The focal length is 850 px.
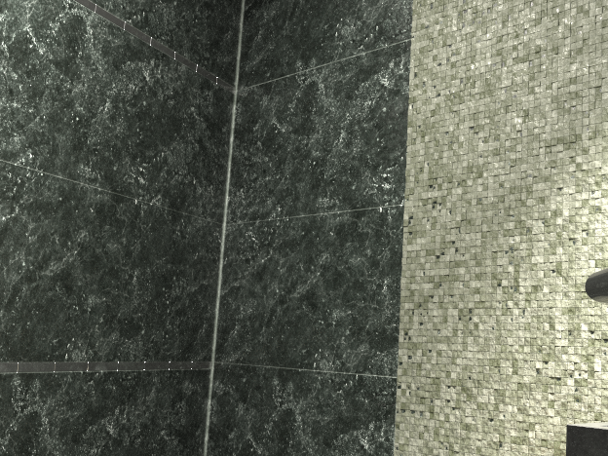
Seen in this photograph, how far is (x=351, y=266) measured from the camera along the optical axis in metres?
2.90

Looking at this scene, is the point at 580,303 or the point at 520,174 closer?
the point at 580,303

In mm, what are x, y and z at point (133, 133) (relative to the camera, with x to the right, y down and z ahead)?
(-572, -324, 2999)

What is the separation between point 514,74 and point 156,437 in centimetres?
179

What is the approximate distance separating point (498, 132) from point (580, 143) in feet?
0.97

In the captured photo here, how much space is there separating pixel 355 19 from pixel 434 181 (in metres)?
0.77

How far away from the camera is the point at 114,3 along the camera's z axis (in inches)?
114

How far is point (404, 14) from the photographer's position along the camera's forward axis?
285 cm

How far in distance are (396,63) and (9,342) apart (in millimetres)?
1459

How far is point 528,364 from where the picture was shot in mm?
2265

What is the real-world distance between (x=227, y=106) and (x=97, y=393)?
129 centimetres

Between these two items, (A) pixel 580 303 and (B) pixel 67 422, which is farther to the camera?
(B) pixel 67 422

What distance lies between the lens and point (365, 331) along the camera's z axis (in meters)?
2.80

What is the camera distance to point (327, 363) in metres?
2.93

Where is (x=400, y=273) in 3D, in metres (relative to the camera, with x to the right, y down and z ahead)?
(0.31, 0.14, 2.71)

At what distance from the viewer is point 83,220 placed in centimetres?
278

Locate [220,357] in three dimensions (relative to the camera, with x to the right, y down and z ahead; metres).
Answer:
(-0.32, 0.51, 3.43)

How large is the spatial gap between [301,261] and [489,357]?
94cm

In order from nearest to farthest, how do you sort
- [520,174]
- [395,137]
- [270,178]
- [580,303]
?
1. [580,303]
2. [520,174]
3. [395,137]
4. [270,178]

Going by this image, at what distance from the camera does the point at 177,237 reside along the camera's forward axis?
324 centimetres

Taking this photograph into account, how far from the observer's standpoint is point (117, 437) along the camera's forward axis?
116 inches

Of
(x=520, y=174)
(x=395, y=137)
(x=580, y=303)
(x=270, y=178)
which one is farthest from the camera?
(x=270, y=178)
